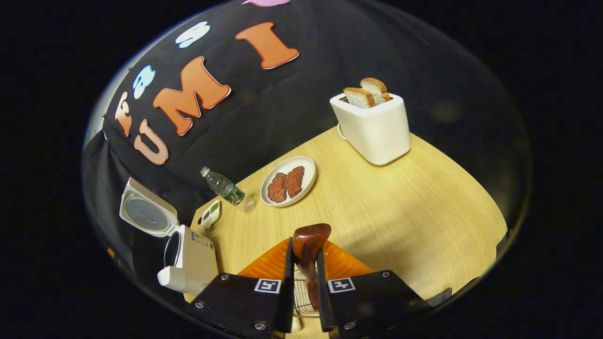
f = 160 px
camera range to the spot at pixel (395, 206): 9.5 inches
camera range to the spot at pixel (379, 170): 12.6 inches
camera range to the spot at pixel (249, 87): 19.0 inches
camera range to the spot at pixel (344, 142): 18.7 inches
